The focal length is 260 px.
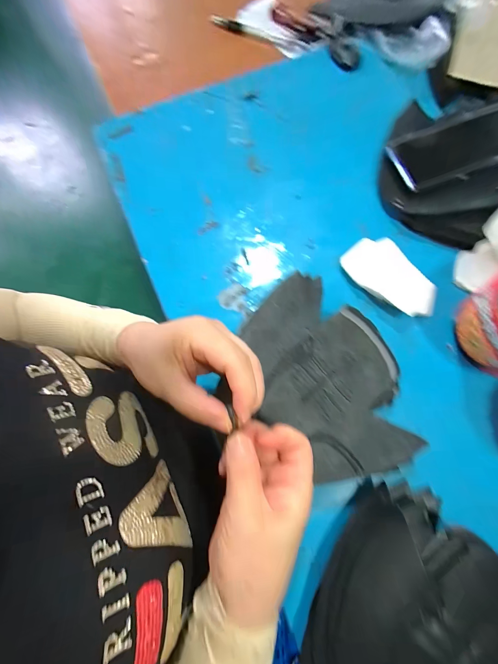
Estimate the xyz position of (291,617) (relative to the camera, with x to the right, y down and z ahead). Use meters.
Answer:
(0.042, 0.279, 0.210)

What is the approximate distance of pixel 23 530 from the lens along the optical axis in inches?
5.08

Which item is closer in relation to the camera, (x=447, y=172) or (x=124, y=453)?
(x=124, y=453)

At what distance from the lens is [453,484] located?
256 mm

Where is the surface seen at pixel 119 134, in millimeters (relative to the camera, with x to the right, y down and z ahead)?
(-181, -272, 434)

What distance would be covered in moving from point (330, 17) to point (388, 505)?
63.2cm

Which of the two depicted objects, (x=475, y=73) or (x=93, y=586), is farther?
(x=475, y=73)

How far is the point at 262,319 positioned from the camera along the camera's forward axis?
10.36 inches

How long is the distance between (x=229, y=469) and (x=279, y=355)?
0.120m

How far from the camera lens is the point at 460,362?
27.9cm

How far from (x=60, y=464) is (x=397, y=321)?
33.6 cm

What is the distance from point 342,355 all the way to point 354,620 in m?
0.243

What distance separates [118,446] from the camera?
18.7 cm

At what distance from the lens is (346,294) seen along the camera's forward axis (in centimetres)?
30.6

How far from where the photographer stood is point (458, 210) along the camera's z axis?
0.978ft

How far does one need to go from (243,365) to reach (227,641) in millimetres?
171

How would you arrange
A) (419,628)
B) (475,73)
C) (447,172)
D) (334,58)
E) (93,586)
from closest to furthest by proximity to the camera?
(93,586) → (419,628) → (447,172) → (475,73) → (334,58)

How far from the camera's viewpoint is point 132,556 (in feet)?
0.481

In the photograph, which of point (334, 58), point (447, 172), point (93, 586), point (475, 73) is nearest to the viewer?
point (93, 586)

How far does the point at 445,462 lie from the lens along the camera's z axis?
26.9 centimetres

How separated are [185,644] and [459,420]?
337 millimetres

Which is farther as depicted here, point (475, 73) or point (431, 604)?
point (475, 73)

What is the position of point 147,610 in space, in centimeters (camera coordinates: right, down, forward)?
(-5.9, 16.7, 13.5)
